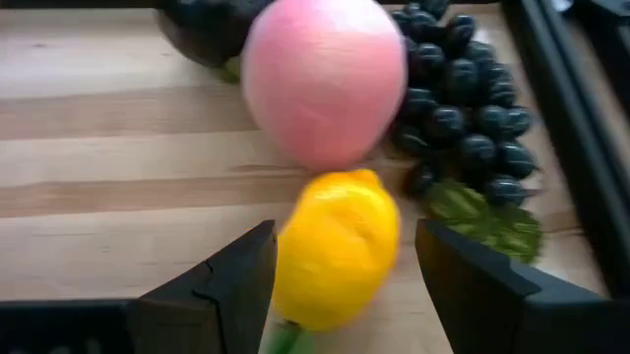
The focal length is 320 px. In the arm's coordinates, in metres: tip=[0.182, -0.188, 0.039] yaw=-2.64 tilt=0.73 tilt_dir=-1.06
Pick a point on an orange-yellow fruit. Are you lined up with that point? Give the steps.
Orange-yellow fruit: pixel (338, 237)
Going straight down, the gripper lands at: (350, 237)
Gap right in the picture ~ -0.004 m
Gap up in the picture ~ -0.001 m
Picture right, in the arm's axes = (cos(yaw), sin(yaw)) = (cos(-2.64), sin(-2.64)) = (-0.877, -0.481)
Picture up, in the arm's axes = (-sin(yaw), cos(yaw)) = (0.481, -0.877)
Move = gap right * picture right + gap up * picture up = -0.004 * (-0.877, -0.481) + (-0.001) * (0.481, -0.877) = (0.003, 0.003) m
Target = tip + move = (0.182, -0.188) + (0.003, 0.003) = (0.185, -0.185) m
Distance to move = sqrt(0.003**2 + 0.003**2) = 0.004 m
Lined up (within 0.02 m)? 0.004 < 0.02, so yes
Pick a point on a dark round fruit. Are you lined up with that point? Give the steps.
Dark round fruit: pixel (515, 160)
Going straight down, the gripper lands at: (350, 237)
Gap right in the picture ~ 0.087 m
Gap up in the picture ~ 0.044 m
Picture right, in the arm's axes = (cos(yaw), sin(yaw)) = (cos(-2.64), sin(-2.64)) = (-0.877, -0.481)
Picture up, in the arm's axes = (-sin(yaw), cos(yaw)) = (0.481, -0.877)
Move = gap right * picture right + gap up * picture up = 0.087 * (-0.877, -0.481) + 0.044 * (0.481, -0.877) = (-0.055, -0.080) m
Target = tip + move = (0.182, -0.188) + (-0.055, -0.080) = (0.127, -0.268) m
Distance to move = sqrt((-0.055)**2 + (-0.080)**2) = 0.097 m
Lined up (within 0.02 m)? 0.097 >= 0.02, so no
